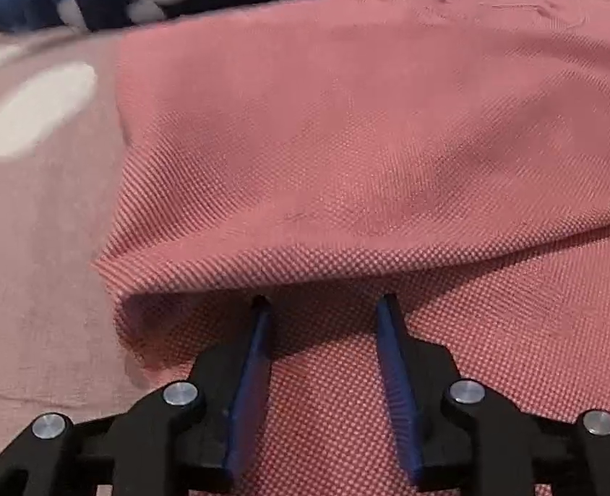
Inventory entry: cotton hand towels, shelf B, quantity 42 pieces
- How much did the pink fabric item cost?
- Can't tell from the photo.
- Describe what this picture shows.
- A black gripper reaches toward the folded edge of a textured pink cloth lying on a paler fabric with white patches.
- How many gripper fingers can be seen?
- There are two gripper fingers in view.
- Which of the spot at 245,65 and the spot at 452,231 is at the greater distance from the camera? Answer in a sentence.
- The spot at 245,65 is further away.
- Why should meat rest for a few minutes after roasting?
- Resting helps the meat keep more of its juices when it is cut.
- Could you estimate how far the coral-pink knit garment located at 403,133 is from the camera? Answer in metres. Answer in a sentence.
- It's roughly 0.154 meters from the lens.
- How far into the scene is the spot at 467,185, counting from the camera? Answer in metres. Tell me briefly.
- Depth: 0.143 meters.
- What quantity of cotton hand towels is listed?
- 42 pieces
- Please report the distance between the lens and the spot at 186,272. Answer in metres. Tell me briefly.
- Close to 0.112 meters.
